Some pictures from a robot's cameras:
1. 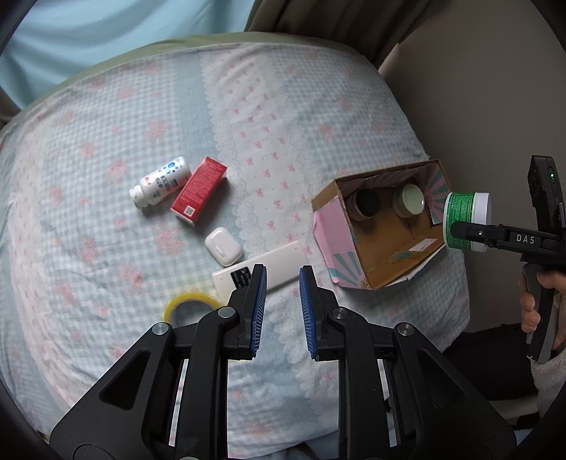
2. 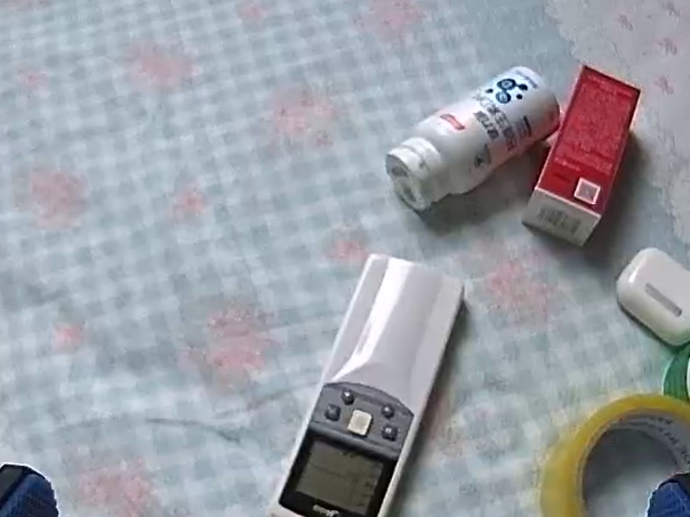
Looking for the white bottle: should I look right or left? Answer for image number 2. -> right
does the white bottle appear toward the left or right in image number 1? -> left
